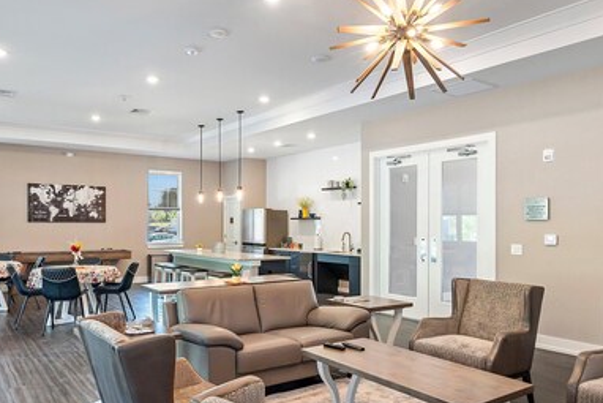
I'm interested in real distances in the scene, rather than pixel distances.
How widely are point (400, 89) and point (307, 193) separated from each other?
464 cm

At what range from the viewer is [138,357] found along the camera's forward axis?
2004 mm

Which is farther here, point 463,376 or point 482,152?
point 482,152

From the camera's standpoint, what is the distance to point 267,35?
188 inches

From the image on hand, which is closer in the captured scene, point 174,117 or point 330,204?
point 174,117

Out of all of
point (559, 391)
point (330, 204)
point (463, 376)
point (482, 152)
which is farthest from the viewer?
point (330, 204)

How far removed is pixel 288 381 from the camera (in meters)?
3.89

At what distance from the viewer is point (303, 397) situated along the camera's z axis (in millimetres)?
3794

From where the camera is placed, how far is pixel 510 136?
587cm

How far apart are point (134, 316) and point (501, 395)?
17.3 ft

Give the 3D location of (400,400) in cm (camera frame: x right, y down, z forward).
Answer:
(73, 151, 380)

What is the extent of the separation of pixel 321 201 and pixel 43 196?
549cm

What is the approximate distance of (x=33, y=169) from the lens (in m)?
9.23

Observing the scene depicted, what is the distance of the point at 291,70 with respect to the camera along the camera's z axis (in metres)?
5.83

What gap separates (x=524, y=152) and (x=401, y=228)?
6.27 ft

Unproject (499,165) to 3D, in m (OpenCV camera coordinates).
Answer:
(2.24, -0.41, 5.96)

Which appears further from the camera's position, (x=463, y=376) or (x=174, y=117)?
(x=174, y=117)

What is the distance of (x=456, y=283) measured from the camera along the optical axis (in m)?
4.57

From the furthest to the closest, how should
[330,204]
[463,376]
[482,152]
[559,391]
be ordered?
[330,204] > [482,152] > [559,391] > [463,376]

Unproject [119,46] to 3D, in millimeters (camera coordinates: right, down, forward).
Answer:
(-1862, -1571, 4928)

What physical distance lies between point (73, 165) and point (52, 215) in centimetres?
111

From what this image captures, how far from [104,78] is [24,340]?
10.6 ft

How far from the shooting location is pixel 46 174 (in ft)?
30.8
